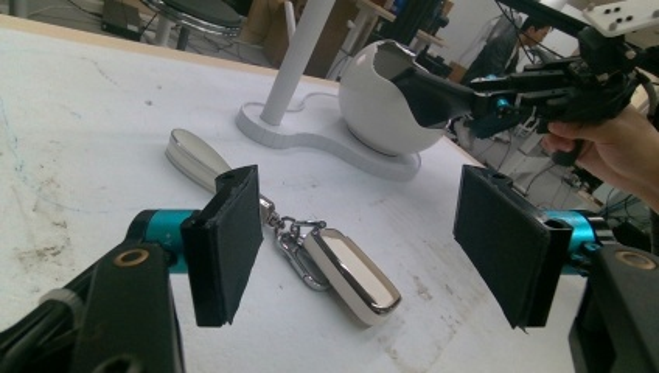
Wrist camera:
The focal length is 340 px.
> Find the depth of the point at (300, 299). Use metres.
0.191m, roughly.
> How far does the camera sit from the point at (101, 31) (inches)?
67.5in or so.
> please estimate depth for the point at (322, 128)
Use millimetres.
Maybe 362mm.
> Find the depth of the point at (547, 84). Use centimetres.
33.5cm or so.
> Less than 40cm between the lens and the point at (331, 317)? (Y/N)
Y
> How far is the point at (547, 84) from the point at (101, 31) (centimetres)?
My estimate is 207.4cm.
